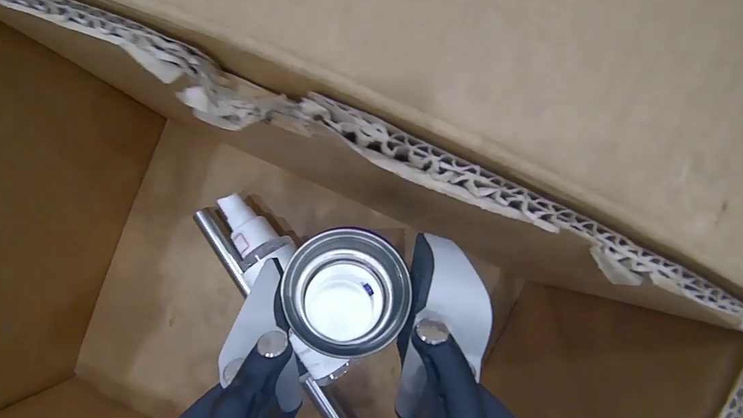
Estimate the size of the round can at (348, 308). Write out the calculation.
Actual span ≈ 4.0 cm
Endpoints: (334, 229), (358, 357)
Apparent span = √((358 − 334)² + (357 − 229)²) = 130 px
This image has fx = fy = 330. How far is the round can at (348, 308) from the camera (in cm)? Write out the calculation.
Distance from the camera = focal length × actual span / apparent span = 330 × 4.0 / 130 = 10.2 cm
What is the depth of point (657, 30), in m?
0.078
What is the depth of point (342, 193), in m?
0.237
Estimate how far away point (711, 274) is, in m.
0.084
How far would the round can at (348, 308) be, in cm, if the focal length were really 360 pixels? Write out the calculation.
Distance from the camera = focal length × actual span / apparent span = 360 × 4.0 / 130 = 11.1 cm
